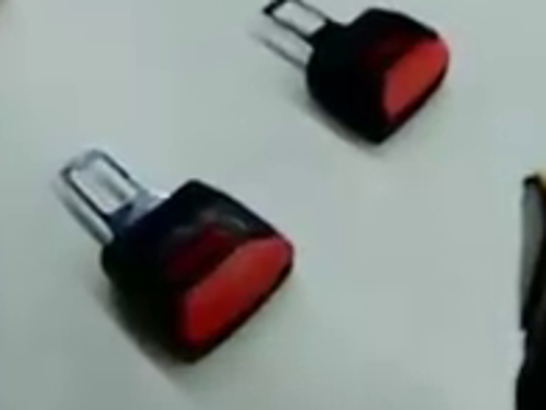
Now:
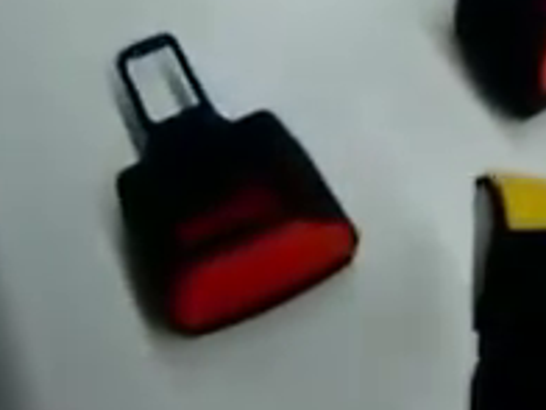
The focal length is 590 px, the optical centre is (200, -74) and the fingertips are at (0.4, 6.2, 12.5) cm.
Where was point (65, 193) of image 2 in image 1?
[57, 285]
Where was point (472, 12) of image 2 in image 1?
[319, 78]
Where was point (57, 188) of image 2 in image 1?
[48, 281]
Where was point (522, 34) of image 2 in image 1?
[362, 83]
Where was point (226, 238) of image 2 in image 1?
[202, 268]
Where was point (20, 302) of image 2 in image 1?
[52, 368]
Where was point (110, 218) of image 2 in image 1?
[101, 290]
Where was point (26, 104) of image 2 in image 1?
out of view
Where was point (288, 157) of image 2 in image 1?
[223, 203]
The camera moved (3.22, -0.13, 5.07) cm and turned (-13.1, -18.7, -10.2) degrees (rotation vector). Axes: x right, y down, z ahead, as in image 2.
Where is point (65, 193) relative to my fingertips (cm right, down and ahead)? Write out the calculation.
Same point in image 1: (57, 285)
Lens distortion: too large to triangulate
Depth by eye ≈ 15.5 cm
Right of the camera ≈ -3.9 cm
Down from the camera ≈ 7.7 cm
Offset = (right, down, depth) − fingertips = (-3.9, 7.7, 15.5) − (0.4, 6.2, 12.5) = (-4.3, 1.5, 3.0) cm
Would the fingertips close on that exact spot? no
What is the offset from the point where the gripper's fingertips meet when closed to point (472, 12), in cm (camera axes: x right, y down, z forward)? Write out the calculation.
Same point in image 1: (319, 78)
Lens distortion: too large to triangulate
Depth by eye ≈ 16.5 cm
Right of the camera ≈ 8.3 cm
Down from the camera ≈ 2.6 cm
Offset = (right, down, depth) − fingertips = (8.3, 2.6, 16.5) − (0.4, 6.2, 12.5) = (7.9, -3.6, 4.0) cm
Would the fingertips close on that exact spot? no
